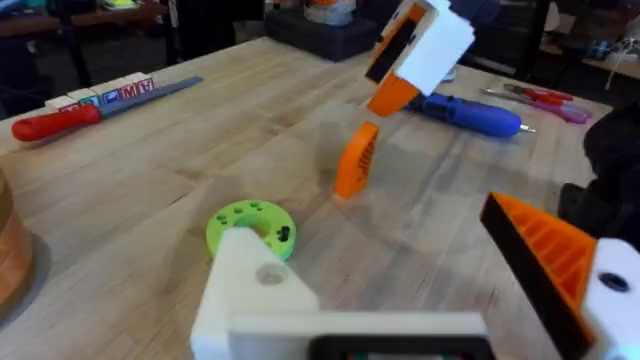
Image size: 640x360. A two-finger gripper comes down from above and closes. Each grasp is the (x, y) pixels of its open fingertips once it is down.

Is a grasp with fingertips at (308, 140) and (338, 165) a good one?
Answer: No

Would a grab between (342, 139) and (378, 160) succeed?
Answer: Yes

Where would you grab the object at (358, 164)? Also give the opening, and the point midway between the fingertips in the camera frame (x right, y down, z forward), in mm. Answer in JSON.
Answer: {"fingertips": [[343, 138], [374, 164]], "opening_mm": 60, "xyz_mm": [48, -38, 426]}

